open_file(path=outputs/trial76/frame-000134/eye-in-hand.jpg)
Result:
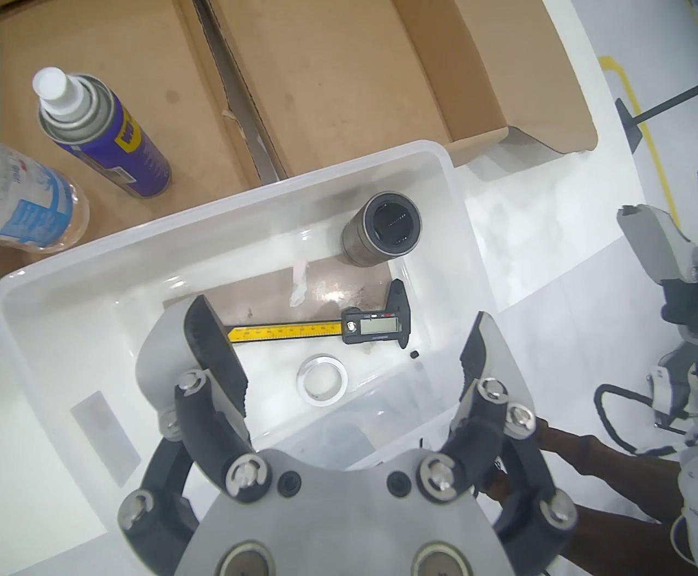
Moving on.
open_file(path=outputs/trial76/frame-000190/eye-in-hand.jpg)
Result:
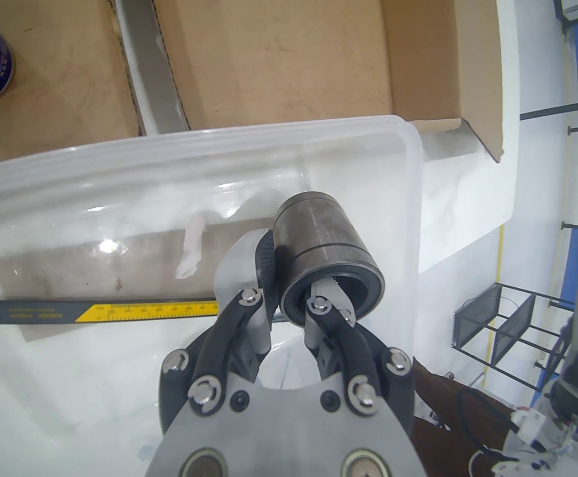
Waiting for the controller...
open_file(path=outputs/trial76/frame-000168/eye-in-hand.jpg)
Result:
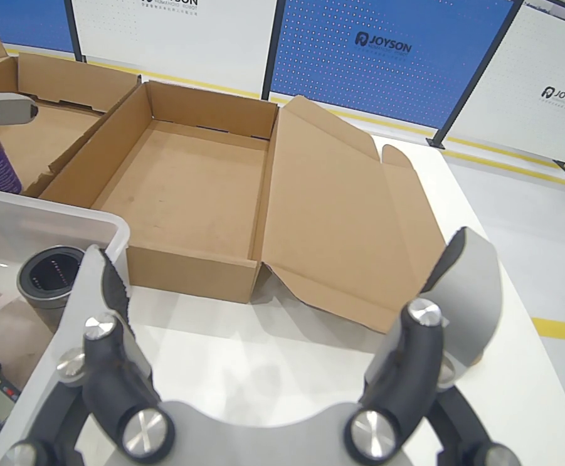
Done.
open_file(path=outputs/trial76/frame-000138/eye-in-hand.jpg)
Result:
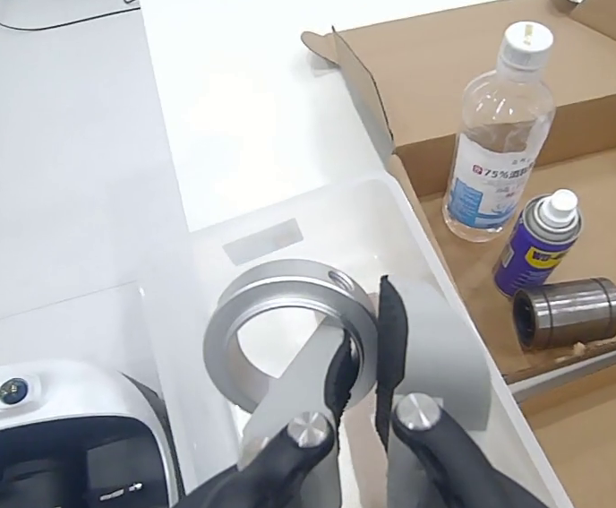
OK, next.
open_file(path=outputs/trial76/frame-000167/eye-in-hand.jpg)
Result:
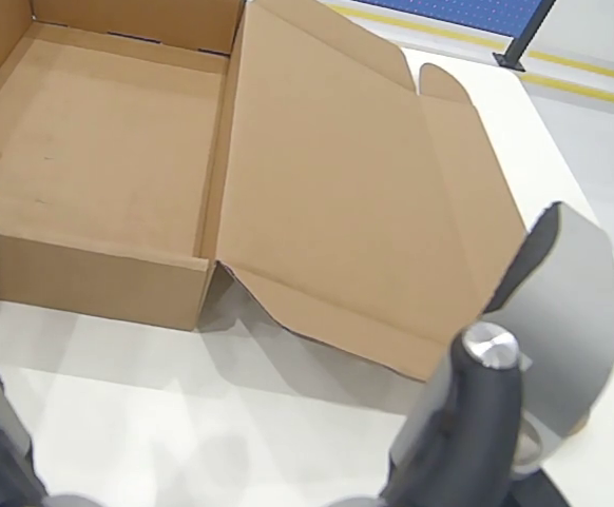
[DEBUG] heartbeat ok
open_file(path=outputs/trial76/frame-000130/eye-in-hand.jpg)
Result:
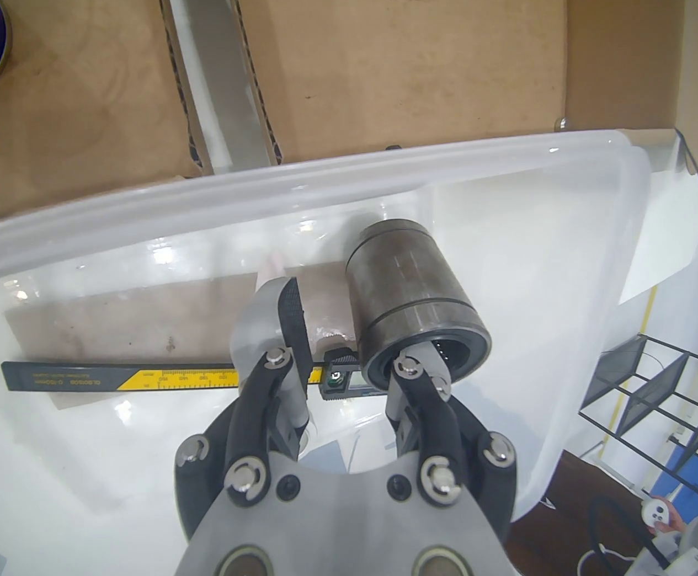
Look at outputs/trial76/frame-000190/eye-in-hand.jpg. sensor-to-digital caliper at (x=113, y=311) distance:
0.15 metres.
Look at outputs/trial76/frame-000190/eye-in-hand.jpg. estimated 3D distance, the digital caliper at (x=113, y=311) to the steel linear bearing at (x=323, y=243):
0.15 metres.
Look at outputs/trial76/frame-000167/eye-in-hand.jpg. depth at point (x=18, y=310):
0.28 metres.
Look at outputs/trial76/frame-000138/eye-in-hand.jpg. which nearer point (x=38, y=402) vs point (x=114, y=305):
Point (x=38, y=402).
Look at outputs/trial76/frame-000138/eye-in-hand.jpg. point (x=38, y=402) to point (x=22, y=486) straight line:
0.17 metres.
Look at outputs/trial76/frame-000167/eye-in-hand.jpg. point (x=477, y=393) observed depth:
0.08 metres.
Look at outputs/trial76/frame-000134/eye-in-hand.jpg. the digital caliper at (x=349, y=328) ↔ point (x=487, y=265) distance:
0.19 metres.
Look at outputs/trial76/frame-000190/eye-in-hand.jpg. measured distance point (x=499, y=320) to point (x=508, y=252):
0.73 metres.
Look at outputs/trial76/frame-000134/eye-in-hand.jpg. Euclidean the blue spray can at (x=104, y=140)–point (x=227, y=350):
0.15 metres.
